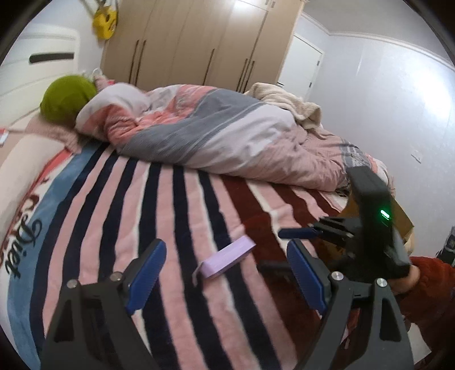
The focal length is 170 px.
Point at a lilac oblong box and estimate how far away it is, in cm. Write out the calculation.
Pixel: (227, 260)
Edges: (216, 252), (228, 269)
Apparent span = √((228 − 216)² + (269 − 252)²) = 21 px
Real span ≈ 3.0 cm
Distance from the camera = focal length × real span / apparent span = 170 × 3.0 / 21 = 24.3 cm
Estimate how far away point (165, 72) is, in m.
1.492
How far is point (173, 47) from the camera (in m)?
1.325
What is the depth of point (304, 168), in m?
0.516
